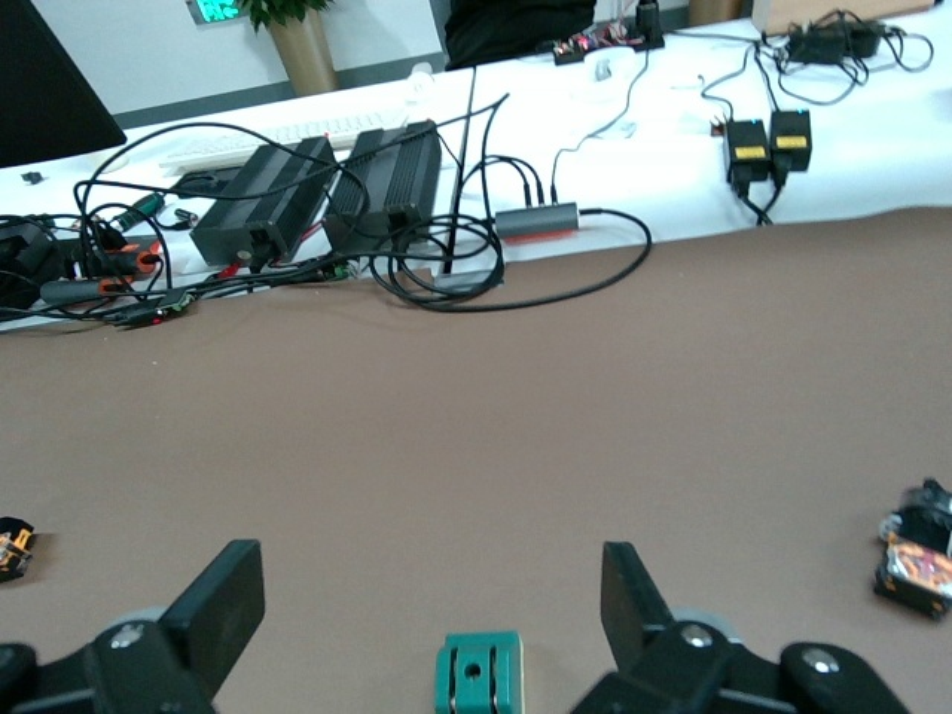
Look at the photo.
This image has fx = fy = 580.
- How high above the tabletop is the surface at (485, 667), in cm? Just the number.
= 4.7
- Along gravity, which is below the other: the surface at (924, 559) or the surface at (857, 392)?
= surface at (857, 392)
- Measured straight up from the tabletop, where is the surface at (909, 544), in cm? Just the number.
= 3.1
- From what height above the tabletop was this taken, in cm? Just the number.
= 36.9
